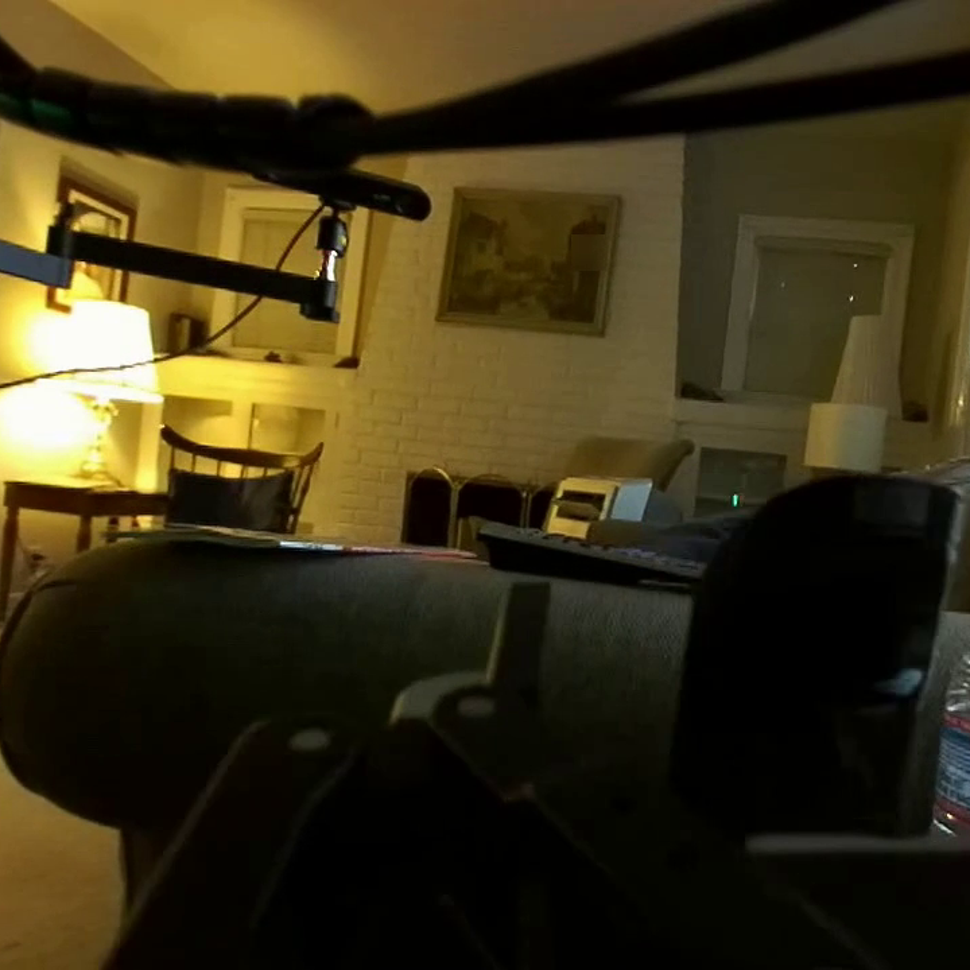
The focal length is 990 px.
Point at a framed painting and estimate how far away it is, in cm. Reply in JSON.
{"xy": [530, 260], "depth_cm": 401.6}
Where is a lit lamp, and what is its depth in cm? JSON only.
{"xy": [111, 352], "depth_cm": 427.6}
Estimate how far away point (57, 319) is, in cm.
404.1
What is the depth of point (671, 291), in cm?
394.3
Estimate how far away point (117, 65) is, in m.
3.636
